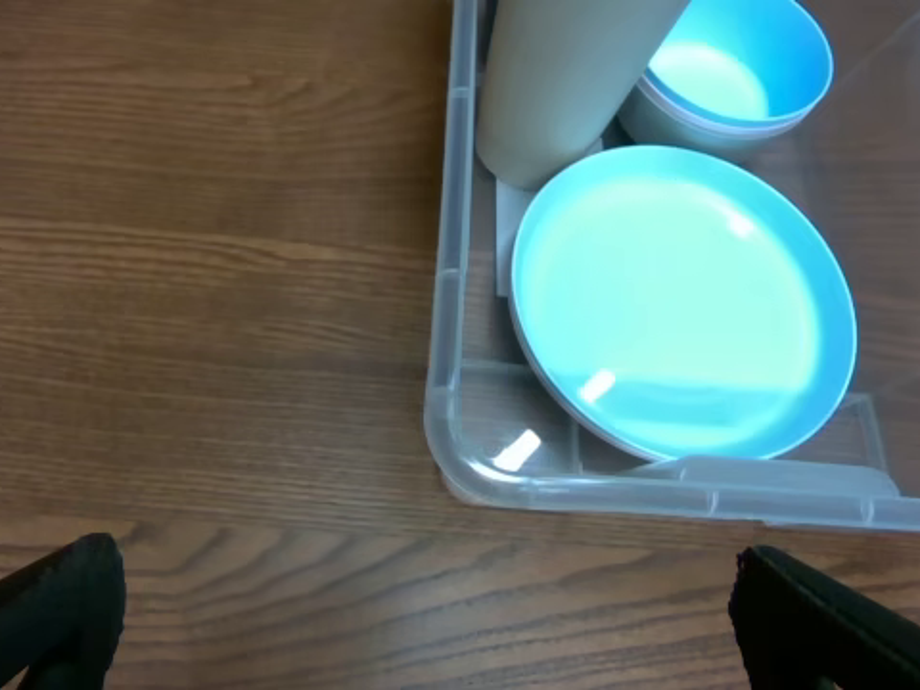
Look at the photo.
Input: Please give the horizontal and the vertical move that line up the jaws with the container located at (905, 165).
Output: 0.275 meters right and 0.009 meters up.
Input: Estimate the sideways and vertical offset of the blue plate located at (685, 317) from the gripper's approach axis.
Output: 0.140 meters right and 0.064 meters down.
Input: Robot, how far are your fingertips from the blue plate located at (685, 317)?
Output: 0.289 meters.
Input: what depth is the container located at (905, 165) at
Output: 0.358 meters.
